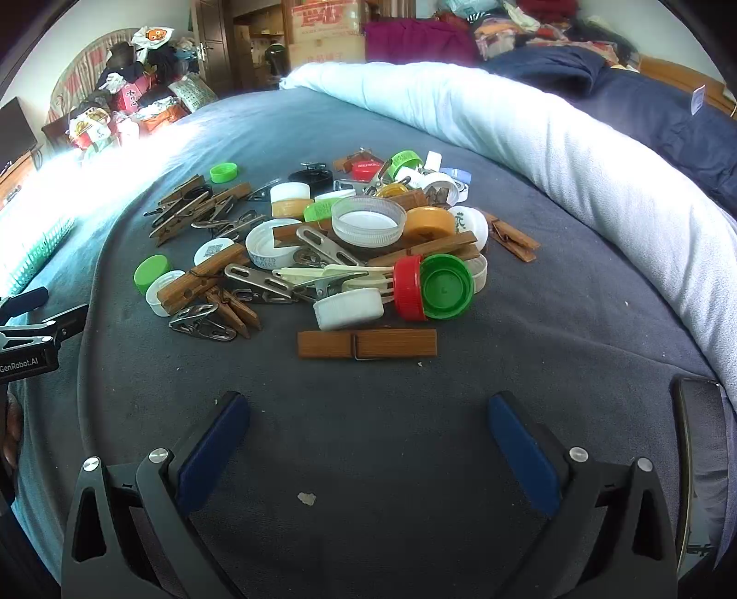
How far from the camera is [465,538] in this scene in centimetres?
7.1

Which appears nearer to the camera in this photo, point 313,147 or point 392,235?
point 392,235

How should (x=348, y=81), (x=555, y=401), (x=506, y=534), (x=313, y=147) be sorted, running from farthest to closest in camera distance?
(x=348, y=81) > (x=313, y=147) > (x=555, y=401) > (x=506, y=534)

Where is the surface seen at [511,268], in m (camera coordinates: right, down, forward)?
(0.087, -0.026, 0.153)

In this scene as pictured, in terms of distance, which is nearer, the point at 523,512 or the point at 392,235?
the point at 523,512

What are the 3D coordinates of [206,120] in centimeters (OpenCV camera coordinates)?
(-46.6, -55.8, 58.0)

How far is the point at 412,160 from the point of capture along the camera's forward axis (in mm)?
201

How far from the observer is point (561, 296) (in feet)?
0.456

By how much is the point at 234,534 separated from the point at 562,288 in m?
0.207

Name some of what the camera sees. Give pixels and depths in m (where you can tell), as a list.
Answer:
- wooden clothespin [366,344]: 0.117 m
- red cap [408,288]: 0.119 m
- dark blue bedspread [530,369]: 0.112 m
- green cap [447,287]: 0.127 m
- white cap [348,309]: 0.115 m
- clear lid [369,220]

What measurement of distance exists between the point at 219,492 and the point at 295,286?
0.104 metres

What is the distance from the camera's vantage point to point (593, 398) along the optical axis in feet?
0.323

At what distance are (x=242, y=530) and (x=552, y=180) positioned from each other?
32.5 centimetres

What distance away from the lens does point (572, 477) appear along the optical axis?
0.165 ft

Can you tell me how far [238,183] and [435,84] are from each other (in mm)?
290

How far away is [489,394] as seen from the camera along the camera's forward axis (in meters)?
0.106

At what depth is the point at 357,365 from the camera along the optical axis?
118 millimetres

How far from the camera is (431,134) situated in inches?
13.46
